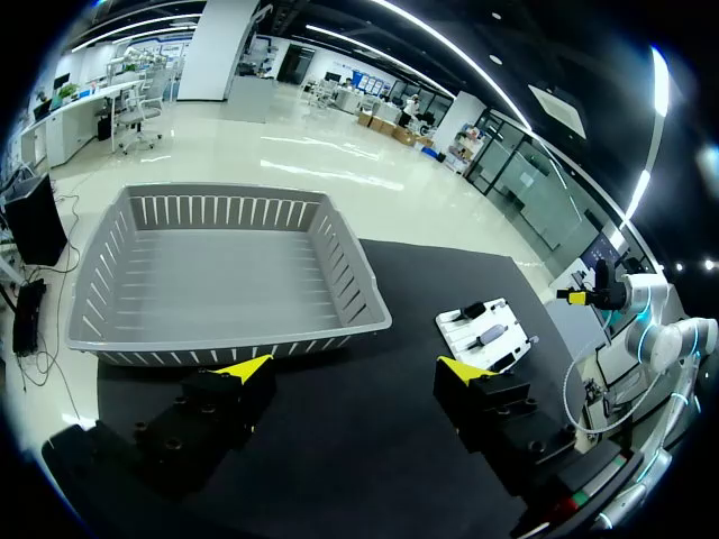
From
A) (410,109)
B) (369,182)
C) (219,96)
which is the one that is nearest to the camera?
(369,182)

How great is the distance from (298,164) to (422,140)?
13.163 ft

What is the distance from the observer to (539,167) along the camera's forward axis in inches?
152.95

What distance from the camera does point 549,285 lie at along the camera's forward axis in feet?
10.143

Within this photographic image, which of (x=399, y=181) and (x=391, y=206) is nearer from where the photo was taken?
(x=391, y=206)

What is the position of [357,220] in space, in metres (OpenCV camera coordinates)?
(-0.043, -0.435, 1.922)

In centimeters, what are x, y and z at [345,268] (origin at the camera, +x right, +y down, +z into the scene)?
(-2.3, -0.6, 31.4)

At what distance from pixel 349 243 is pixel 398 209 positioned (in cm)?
221.9

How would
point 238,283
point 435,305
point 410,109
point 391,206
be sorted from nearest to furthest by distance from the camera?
point 238,283, point 435,305, point 391,206, point 410,109

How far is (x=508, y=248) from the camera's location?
10.233 ft

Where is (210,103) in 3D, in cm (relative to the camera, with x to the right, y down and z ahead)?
(-298.9, -333.1, 300.7)

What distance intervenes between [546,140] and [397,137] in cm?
369.4

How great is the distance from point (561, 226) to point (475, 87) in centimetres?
370.5

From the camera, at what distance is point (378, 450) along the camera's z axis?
0.679ft

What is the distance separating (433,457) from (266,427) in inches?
7.90

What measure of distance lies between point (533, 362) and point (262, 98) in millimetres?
4142

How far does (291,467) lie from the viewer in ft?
0.532

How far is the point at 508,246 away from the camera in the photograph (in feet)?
10.530

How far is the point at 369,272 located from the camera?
0.279 meters

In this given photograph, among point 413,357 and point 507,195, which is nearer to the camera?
point 413,357

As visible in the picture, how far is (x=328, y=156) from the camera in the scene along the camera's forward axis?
9.009 feet

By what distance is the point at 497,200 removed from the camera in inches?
192.89

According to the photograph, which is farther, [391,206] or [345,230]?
[391,206]
